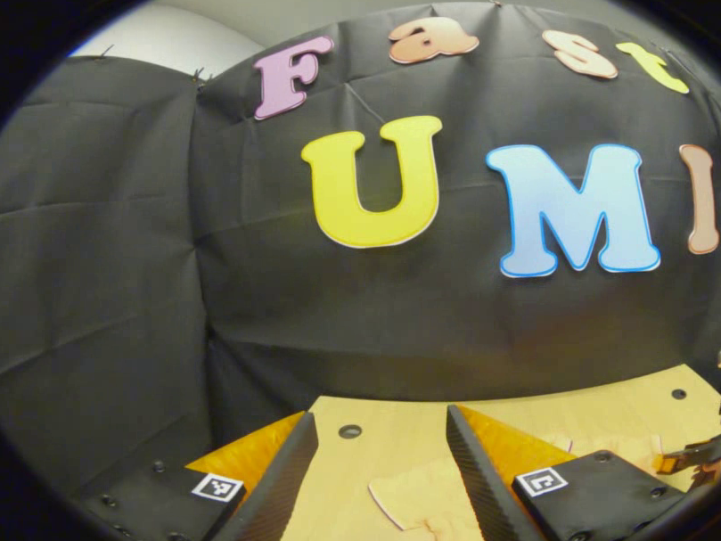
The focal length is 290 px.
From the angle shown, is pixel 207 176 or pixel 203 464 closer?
pixel 203 464

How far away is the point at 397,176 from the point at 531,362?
24.61 inches

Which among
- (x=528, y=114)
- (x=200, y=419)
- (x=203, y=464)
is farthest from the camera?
(x=200, y=419)

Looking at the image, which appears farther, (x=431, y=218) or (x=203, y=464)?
(x=431, y=218)

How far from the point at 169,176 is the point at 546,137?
1.128 metres

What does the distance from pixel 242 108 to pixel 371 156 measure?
0.571m

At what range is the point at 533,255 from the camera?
0.562 metres

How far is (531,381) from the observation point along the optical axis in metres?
0.580

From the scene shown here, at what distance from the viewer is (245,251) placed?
78.4cm

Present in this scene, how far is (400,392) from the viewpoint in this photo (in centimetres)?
68.1

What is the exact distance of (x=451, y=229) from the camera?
64.2 cm

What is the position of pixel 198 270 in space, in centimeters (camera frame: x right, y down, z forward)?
(-54.2, -0.8, 84.0)

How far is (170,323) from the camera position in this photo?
2.366 ft

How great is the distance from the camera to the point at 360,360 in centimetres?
70.3

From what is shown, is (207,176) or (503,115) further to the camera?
(207,176)

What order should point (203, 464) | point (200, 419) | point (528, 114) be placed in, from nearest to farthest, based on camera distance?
point (203, 464), point (528, 114), point (200, 419)

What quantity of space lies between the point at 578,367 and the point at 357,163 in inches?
32.47

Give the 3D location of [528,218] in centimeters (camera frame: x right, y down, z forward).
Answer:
(38.2, -14.2, 56.5)

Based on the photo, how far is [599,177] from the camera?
17.41 inches

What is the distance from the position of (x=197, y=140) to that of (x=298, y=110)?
442mm

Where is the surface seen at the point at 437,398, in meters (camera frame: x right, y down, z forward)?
(0.198, 0.382, 0.657)

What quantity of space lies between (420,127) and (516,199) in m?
0.320

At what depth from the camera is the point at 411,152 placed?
652 mm
